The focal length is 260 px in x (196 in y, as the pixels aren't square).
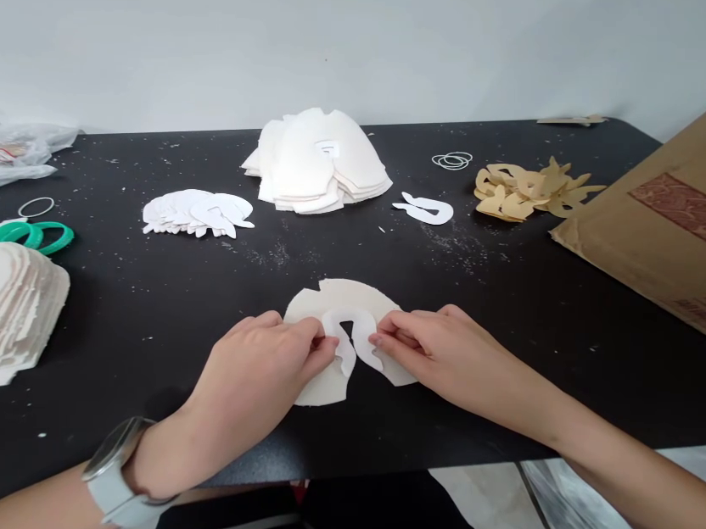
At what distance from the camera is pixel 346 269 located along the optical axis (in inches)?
11.66

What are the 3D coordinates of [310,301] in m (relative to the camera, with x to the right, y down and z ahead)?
(-0.045, 0.050, 0.265)

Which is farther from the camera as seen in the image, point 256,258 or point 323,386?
point 256,258

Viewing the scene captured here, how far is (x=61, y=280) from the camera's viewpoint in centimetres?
22.6

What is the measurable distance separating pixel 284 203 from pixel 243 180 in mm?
100

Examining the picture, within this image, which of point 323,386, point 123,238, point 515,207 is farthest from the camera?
point 515,207

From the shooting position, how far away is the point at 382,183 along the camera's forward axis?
359 mm

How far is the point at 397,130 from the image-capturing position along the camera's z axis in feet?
1.597

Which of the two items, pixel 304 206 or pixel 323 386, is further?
pixel 304 206

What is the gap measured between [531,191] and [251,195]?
37.6 cm

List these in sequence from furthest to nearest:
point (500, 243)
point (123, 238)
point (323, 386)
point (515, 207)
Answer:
1. point (515, 207)
2. point (500, 243)
3. point (123, 238)
4. point (323, 386)

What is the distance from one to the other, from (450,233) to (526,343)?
0.552ft

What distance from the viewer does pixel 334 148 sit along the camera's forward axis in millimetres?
320

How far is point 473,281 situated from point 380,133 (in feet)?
1.251

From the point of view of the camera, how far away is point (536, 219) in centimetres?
38.8

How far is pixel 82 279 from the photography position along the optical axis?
0.239m

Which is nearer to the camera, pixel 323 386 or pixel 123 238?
pixel 323 386

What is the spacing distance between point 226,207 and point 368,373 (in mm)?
289

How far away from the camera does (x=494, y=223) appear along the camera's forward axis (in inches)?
14.74

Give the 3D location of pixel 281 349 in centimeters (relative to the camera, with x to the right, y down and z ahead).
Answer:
(-5.0, 7.7, 17.7)

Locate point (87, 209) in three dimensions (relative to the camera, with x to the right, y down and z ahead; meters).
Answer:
(-0.352, -0.096, 0.290)

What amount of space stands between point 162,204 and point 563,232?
488 mm

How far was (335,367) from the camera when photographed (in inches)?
9.05
